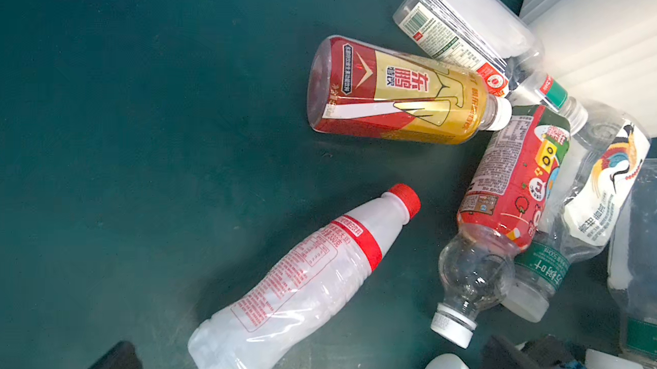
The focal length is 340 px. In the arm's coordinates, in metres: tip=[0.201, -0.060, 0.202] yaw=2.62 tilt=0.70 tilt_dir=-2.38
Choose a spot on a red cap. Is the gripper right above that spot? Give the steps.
Red cap: pixel (406, 194)
Where the gripper would land: (247, 265)
Offset right in the picture ≈ 0.129 m
Offset up in the picture ≈ 0.053 m
Picture right, in the arm's axes = (cos(yaw), sin(yaw)) = (cos(2.62), sin(2.62)) = (-0.867, 0.498)
Picture up, in the arm's axes = (-sin(yaw), cos(yaw)) = (-0.498, -0.867)
Move = offset right × picture right + offset up × picture up = 0.129 × (-0.867, 0.498) + 0.053 × (-0.498, -0.867) = (-0.138, 0.018) m
Target = tip + move = (0.201, -0.060) + (-0.138, 0.018) = (0.063, -0.042) m
Length of the move = √((-0.138)² + 0.018²) = 0.139 m
Lined up (within 0.02 m)? 0.139 ≥ 0.02, so no
